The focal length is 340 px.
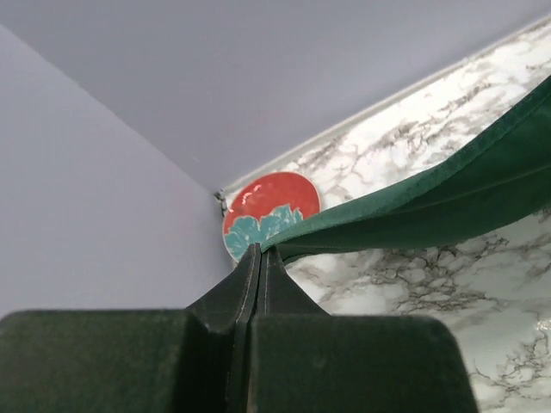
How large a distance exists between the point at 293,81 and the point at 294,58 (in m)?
0.045

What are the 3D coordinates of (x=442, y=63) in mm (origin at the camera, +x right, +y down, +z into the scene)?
(331, -297, 673)

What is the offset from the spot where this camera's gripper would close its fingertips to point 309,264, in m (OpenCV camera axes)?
(0.064, 0.079, 0.465)

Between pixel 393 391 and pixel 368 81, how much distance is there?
2.353 feet

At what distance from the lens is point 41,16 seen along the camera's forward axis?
46.2cm

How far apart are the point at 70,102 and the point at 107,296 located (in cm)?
30.5

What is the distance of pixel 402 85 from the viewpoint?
696mm

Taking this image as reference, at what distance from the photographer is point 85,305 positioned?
37.4 centimetres

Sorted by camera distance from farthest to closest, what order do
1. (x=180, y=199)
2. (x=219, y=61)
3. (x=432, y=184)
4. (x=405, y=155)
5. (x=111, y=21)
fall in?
(x=180, y=199), (x=405, y=155), (x=219, y=61), (x=111, y=21), (x=432, y=184)

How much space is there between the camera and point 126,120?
62.0 centimetres

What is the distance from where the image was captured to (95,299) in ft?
1.281

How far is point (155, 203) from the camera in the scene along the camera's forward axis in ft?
1.950

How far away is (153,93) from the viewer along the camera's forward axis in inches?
23.22

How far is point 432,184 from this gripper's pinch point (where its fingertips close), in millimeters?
88

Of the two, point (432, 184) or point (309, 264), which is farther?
point (309, 264)

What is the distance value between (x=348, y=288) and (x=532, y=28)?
0.607m

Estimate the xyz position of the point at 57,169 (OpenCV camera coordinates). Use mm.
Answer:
(-280, -52, 424)

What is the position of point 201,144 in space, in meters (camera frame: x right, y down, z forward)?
(-0.159, -0.139, 0.705)

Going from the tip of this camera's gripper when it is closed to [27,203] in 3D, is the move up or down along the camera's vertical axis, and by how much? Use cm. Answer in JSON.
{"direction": "up", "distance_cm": 2.7}

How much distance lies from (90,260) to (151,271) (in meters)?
0.107

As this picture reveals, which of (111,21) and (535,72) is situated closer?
(111,21)

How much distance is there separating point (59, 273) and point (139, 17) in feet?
1.226

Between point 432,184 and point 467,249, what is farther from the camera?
point 467,249

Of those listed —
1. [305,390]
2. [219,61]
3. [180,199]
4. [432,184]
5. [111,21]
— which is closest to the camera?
[305,390]

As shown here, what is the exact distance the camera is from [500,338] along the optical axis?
44.1 centimetres

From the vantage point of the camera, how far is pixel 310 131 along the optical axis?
2.423ft

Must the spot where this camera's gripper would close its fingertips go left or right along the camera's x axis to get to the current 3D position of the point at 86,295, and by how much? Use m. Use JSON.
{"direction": "left", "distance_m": 0.212}
